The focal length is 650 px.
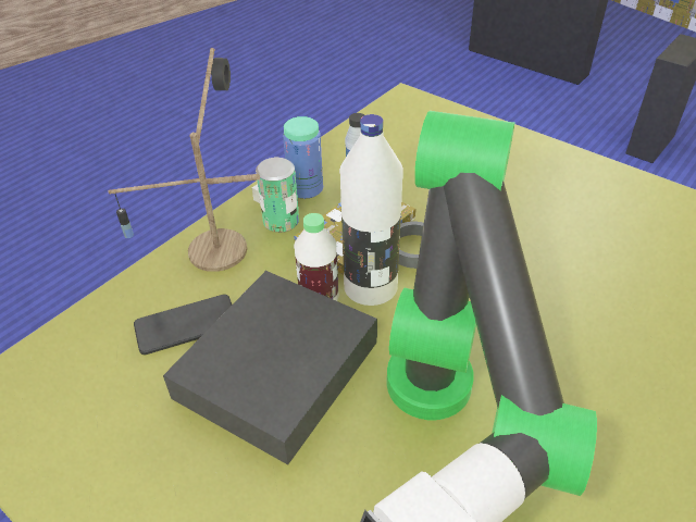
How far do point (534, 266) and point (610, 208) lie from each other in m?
0.229

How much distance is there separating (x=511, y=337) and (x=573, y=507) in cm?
25.9

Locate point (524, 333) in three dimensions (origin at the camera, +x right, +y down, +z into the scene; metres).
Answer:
(0.188, 0.077, 0.697)

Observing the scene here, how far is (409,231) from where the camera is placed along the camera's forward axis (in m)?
1.155

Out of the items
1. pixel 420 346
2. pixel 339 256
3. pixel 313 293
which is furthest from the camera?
pixel 339 256

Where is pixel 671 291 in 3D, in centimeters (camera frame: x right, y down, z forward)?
(51.9, 5.0, 105.0)

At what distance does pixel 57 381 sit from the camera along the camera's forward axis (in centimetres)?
94.7

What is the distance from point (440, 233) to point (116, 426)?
510mm

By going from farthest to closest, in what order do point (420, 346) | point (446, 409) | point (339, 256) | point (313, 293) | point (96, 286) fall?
1. point (96, 286)
2. point (339, 256)
3. point (313, 293)
4. point (446, 409)
5. point (420, 346)

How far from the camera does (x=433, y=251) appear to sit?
30.78 inches

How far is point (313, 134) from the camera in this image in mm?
1153

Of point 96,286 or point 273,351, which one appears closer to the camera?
point 273,351

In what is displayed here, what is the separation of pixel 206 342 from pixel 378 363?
251 millimetres

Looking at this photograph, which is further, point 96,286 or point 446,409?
point 96,286

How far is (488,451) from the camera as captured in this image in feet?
2.138

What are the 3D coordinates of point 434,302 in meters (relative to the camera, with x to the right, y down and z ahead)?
(0.105, 0.051, 0.797)

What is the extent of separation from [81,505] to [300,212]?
0.613 meters

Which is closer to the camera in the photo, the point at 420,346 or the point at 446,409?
the point at 420,346

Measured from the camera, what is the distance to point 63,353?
0.983 metres

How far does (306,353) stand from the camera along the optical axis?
90.3cm

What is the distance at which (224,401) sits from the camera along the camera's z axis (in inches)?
33.42

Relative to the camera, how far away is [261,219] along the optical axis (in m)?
1.202

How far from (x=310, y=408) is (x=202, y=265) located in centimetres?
37.0
